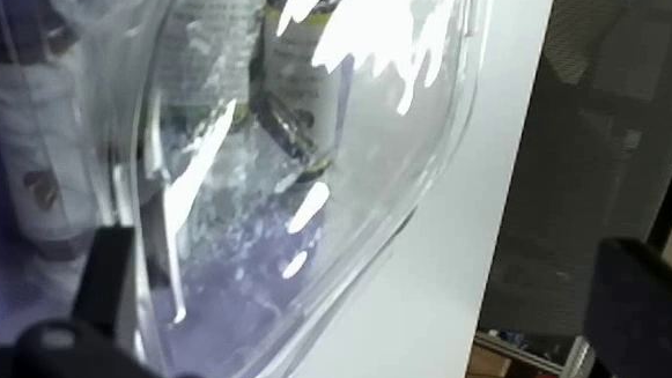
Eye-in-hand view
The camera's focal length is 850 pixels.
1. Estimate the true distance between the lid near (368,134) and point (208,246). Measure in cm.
Around 9.3 centimeters.
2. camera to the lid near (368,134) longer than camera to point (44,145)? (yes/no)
Yes.
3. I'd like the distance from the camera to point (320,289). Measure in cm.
Around 26.5 centimeters.
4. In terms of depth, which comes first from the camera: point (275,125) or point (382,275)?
Point (275,125).
